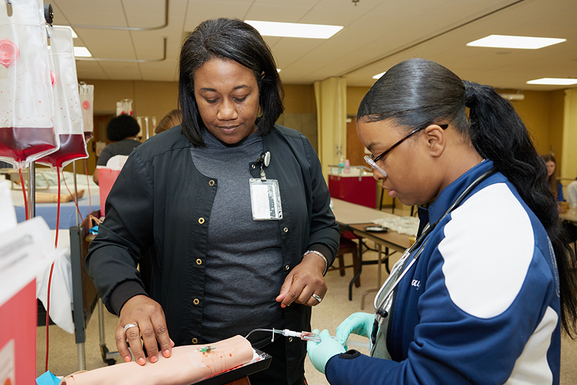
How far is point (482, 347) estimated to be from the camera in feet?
1.99

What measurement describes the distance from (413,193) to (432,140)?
0.39 feet

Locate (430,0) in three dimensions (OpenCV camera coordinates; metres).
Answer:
(1.44, -1.94, 4.46)

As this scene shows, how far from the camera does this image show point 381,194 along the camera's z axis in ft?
27.5

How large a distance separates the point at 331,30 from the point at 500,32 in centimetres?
215

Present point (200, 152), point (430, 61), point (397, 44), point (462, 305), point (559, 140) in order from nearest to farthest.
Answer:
point (462, 305)
point (430, 61)
point (200, 152)
point (397, 44)
point (559, 140)

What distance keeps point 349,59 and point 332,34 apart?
1658 mm

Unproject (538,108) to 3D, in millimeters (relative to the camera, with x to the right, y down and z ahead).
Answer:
(6488, -2173, 11445)

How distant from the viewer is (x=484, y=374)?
24.1 inches

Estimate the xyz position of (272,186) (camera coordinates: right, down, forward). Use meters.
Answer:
(-0.04, -0.02, 1.14)

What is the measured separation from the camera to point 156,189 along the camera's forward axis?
1.10 metres

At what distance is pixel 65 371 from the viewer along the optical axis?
2.54m

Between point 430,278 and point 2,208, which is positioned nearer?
point 2,208

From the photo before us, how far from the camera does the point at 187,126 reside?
1158 mm

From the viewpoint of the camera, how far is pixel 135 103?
31.3 ft

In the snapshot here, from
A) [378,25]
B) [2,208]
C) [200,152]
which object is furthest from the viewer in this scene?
[378,25]

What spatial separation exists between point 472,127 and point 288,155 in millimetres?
536

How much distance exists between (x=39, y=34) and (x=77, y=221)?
50.9 inches

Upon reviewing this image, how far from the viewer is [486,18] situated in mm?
5015

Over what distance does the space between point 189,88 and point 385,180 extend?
23.7 inches

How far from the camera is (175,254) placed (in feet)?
3.53

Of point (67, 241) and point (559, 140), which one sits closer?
point (67, 241)

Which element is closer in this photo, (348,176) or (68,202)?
(68,202)
